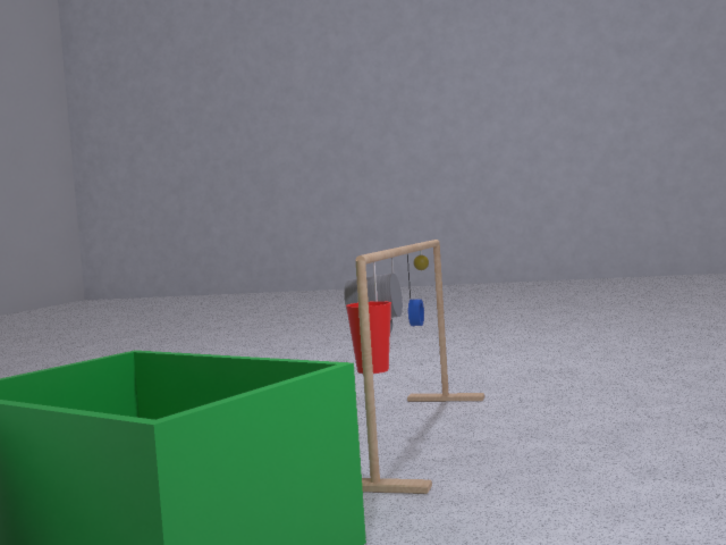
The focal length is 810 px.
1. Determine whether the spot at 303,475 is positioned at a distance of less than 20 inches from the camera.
no
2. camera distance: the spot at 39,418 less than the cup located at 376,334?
yes
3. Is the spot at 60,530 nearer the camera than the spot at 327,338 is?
yes
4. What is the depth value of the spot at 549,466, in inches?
around 47.7 inches
